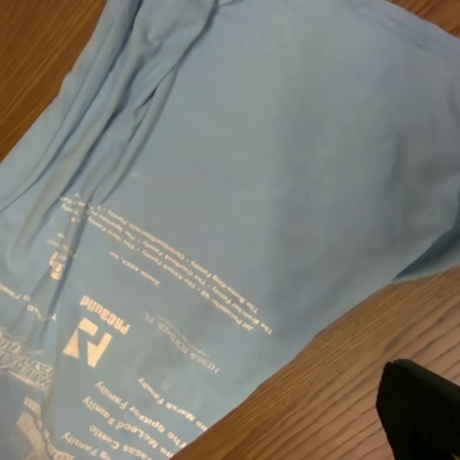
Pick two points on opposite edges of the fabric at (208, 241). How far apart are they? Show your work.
Physical size ~ 32.5 cm
Endpoints: (86, 50), (286, 362)
Size in pixels = sqrt((286 - 86)**2 + (362 - 50)**2) = 371 px
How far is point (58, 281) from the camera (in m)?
0.418
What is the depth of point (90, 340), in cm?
42.0
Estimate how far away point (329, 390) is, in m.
0.356
